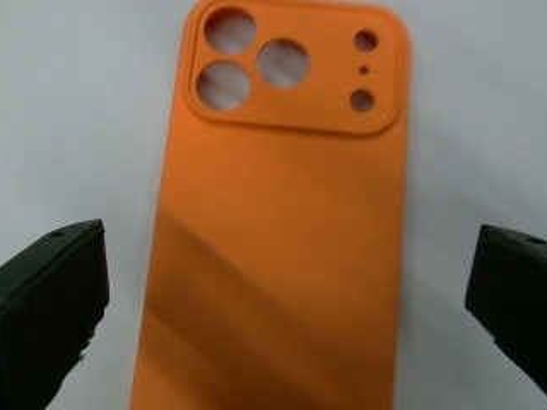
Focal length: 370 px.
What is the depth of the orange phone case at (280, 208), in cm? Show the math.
Actual size ≈ 7.4 cm
Edge pixels: (158, 201), (402, 216)
Size in the image = sqrt((402 - 158)^2 + (216 - 201)^2) = 244 px
Distance from the camera = focal length * actual size / size in the image = 370 * 7.4 / 244 = 11.2 cm
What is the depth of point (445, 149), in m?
0.123
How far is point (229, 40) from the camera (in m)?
0.123
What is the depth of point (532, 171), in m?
0.121
